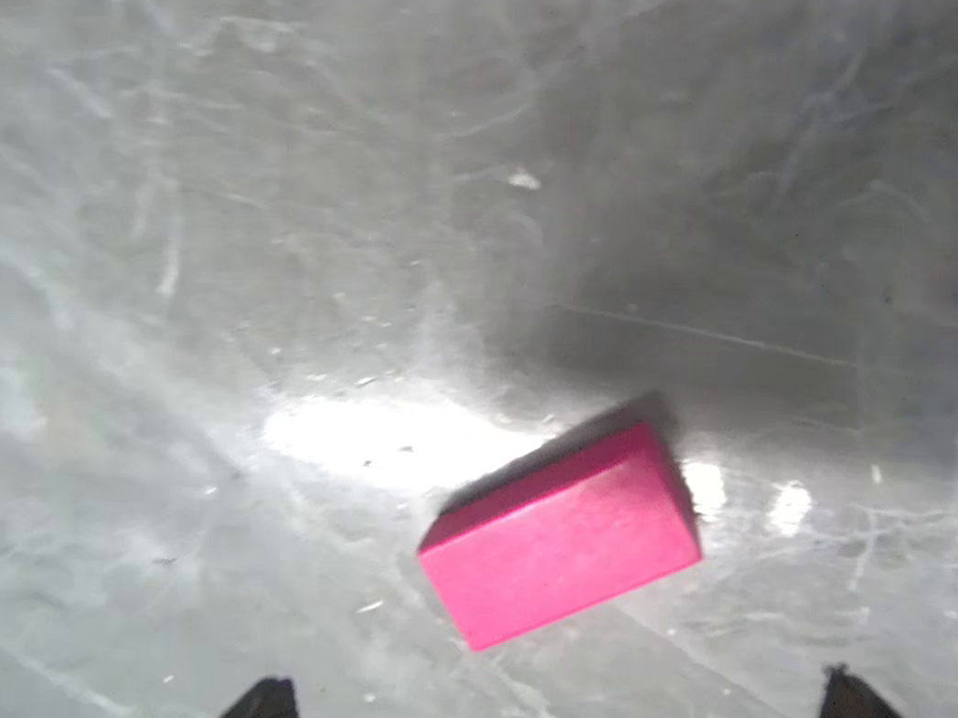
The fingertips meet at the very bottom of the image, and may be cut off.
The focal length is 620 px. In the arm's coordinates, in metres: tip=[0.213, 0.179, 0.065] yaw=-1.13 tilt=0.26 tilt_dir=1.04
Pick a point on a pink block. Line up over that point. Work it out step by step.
Pink block: pixel (582, 530)
Spot straight below the gripper: (564, 553)
Gap right in the image ≈ 0.003 m
Gap up in the image ≈ 0.005 m
Image right, in the arm's axes = (cos(yaw), sin(yaw)) = (cos(-1.13), sin(-1.13)) = (0.427, -0.904)
Image up, in the arm's axes = (-sin(yaw), cos(yaw)) = (0.904, 0.427)
Move = gap right × image right + gap up × image up = 0.003 × (0.427, -0.904) + 0.005 × (0.904, 0.427) = (0.006, -0.001) m
Goal = tip + move = (0.213, 0.179) + (0.006, -0.001) = (0.219, 0.178) m
Length of the move = √(0.006² + (-0.001)²) = 0.006 m
Lined up before the move (within 0.02 m)? 0.006 < 0.02, so yes
